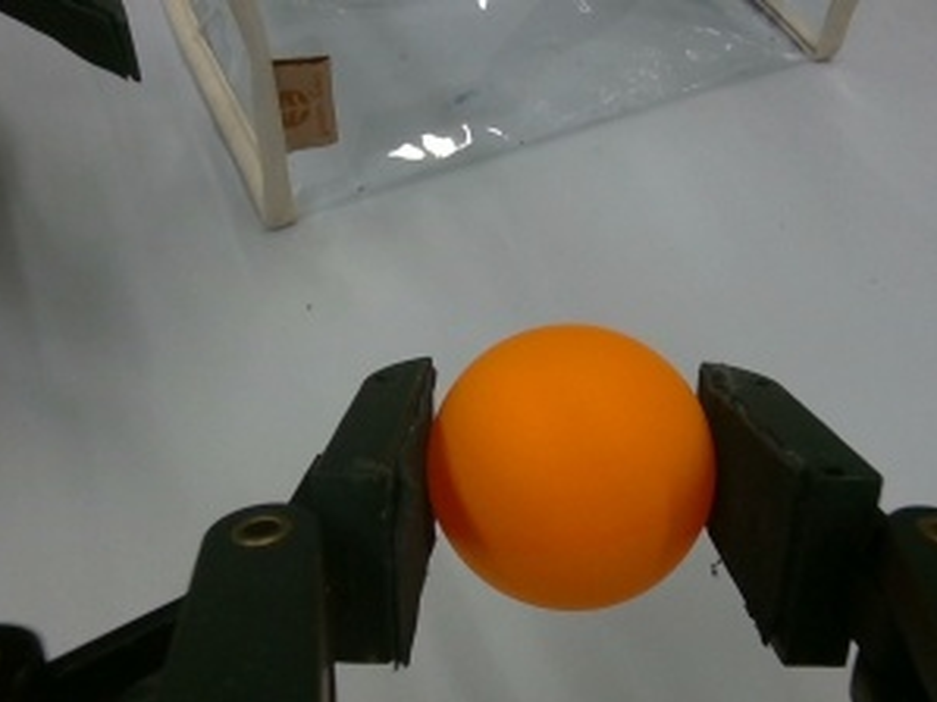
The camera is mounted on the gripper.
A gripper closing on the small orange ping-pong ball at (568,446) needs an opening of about 4 centimetres.
